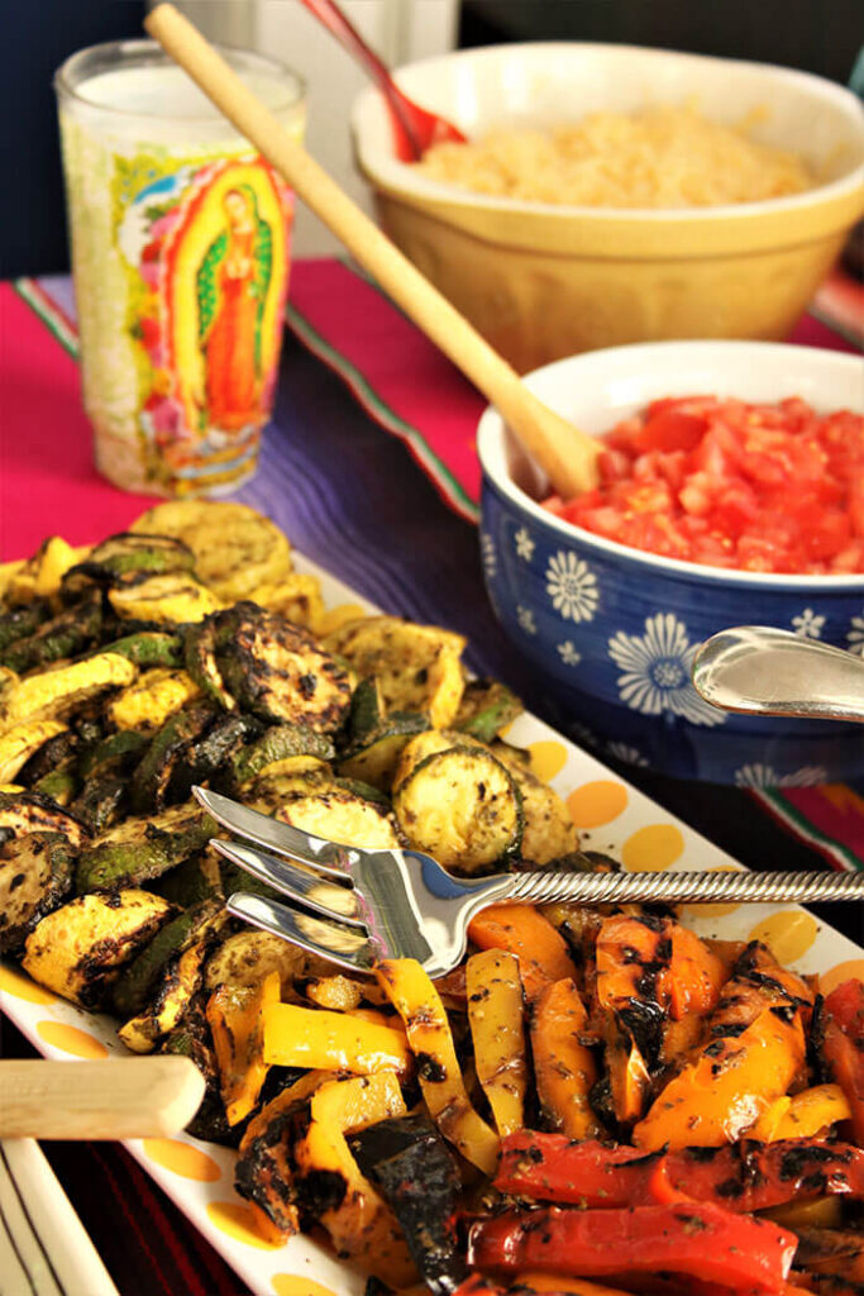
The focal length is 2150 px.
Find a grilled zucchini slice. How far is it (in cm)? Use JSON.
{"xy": [223, 543], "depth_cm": 68.1}
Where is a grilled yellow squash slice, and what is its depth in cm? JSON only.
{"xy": [91, 942], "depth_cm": 53.3}
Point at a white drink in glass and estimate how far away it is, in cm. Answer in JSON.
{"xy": [172, 266], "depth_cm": 73.0}
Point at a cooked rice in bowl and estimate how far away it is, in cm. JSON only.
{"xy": [624, 163], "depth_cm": 81.2}
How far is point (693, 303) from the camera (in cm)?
77.5
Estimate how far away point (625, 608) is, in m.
0.623
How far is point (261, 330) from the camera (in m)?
0.764
